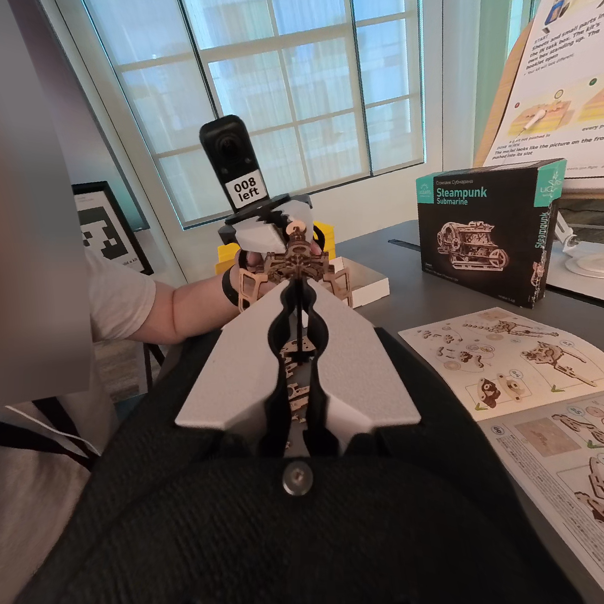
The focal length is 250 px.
### Tell me the distance between the camera and the spot at pixel (288, 351).
I'd say 0.35 m.

### Estimate the distance between the camera and the spot at pixel (508, 203).
0.30 m.

### Calculate the distance from the spot at pixel (288, 351) to the spot at pixel (508, 203).
It's about 0.33 m.

### What's the depth to the spot at pixel (195, 242)?
About 2.78 m from the camera.

